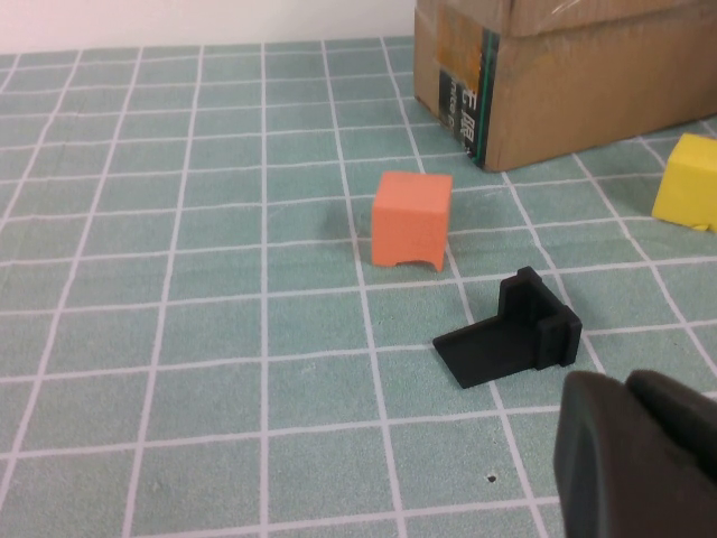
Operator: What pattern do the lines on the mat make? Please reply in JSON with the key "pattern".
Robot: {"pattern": "grid"}
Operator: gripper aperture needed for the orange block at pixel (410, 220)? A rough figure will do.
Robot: 37mm
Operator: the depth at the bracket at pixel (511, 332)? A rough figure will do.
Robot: 305mm
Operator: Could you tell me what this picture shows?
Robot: A few small objects, including coloured blocks and a black bracket-like piece, sit on a gridded surface near a cardboard box, with dark gripper fingers at the lower right.
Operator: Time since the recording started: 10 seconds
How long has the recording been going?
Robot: 10 seconds
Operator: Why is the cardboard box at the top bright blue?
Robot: It's brown, not blue.
